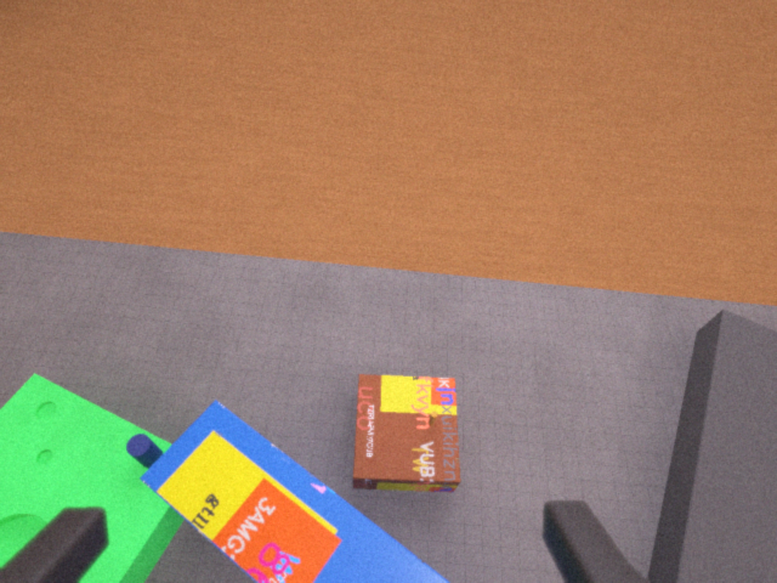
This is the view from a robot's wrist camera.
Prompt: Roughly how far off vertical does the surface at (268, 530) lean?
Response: 90°.

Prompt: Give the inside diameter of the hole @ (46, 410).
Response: 0.013 metres.

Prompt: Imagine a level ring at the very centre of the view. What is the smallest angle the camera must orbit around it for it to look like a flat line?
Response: 56°.

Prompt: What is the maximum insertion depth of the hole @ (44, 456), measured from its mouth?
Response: 0.003 metres.

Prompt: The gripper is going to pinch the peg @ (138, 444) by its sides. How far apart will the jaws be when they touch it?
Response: 0.014 metres.

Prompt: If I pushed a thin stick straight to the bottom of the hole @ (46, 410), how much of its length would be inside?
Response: 0.003 metres.

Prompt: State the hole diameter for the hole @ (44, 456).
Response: 0.009 metres.

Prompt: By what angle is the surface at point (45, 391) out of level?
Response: 0°.

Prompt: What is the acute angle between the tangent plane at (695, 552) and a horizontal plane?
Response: 0°.

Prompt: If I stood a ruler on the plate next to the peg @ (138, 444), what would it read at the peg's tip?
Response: 0.027 metres.

